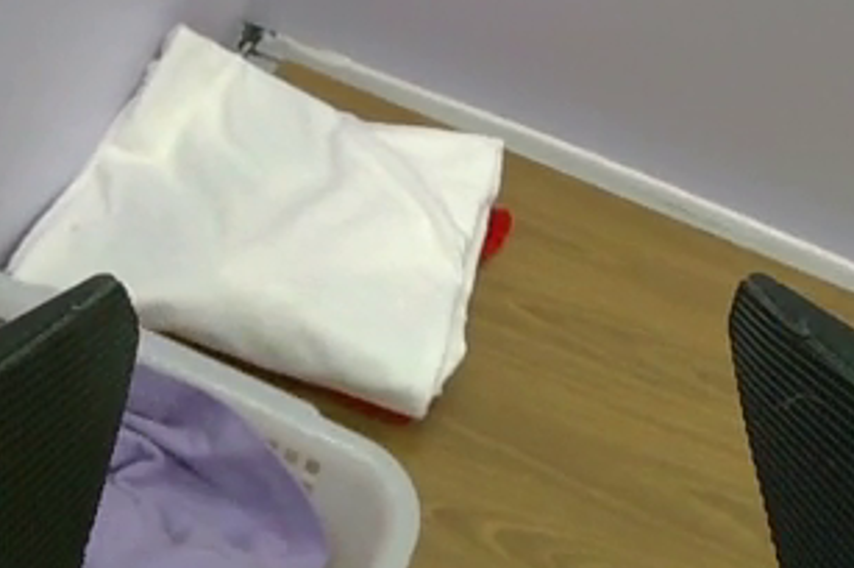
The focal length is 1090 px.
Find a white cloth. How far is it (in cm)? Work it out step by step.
Position in the image: (301, 238)
Opposite edges: (96, 152), (471, 286)
Size in the image = √((471 − 96)² + (286 − 152)²) = 398 px
Physical size ≈ 24.4 cm
Distance from the camera = focal length × physical size ÷ size in the image = 1090 × 24.4 ÷ 398 = 66.8 cm
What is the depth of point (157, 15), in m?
0.70
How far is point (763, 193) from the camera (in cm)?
83.5
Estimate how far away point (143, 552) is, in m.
0.39
